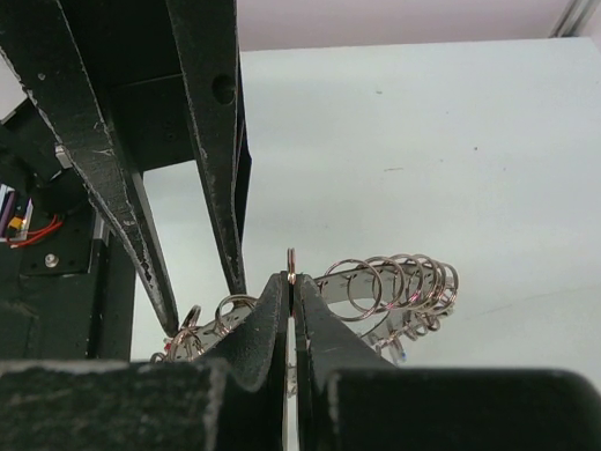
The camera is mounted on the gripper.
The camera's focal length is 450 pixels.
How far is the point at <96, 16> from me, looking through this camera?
141 mm, roughly.
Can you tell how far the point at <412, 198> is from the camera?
557 mm or so.
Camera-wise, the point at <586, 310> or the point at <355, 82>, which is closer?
The point at <586, 310> is in front.
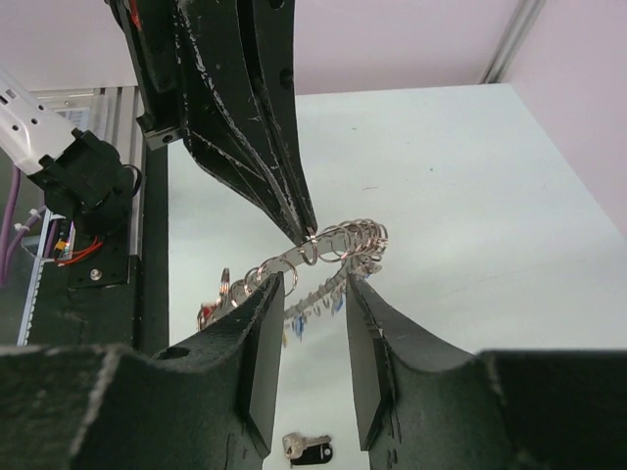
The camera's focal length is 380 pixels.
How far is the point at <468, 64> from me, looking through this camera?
790 mm, roughly.
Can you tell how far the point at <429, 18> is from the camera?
693 mm or so.
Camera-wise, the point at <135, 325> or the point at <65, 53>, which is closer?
The point at <135, 325> is in front.
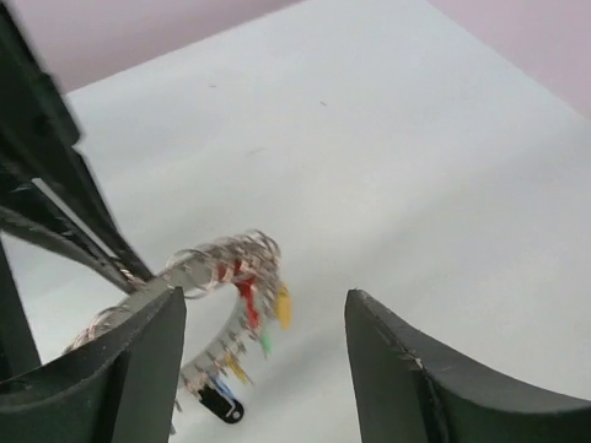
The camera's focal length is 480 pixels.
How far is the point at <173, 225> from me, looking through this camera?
544 mm, roughly.
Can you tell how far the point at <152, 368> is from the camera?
103 mm or so.
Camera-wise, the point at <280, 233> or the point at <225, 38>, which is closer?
The point at <280, 233> is in front.
